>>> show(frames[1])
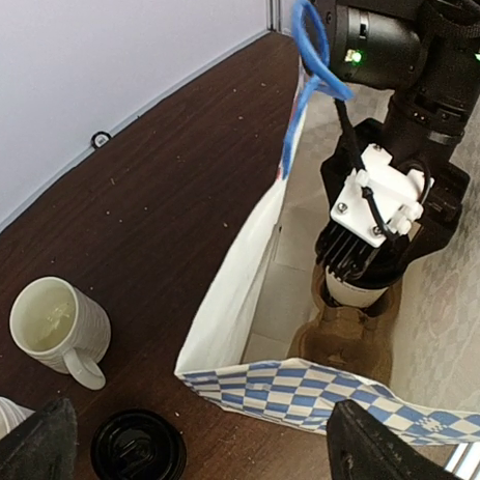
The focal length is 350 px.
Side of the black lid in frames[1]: left.
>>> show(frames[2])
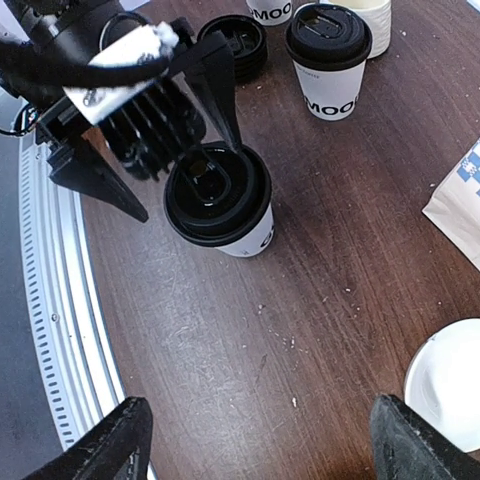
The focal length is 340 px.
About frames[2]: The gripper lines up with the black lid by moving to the right.
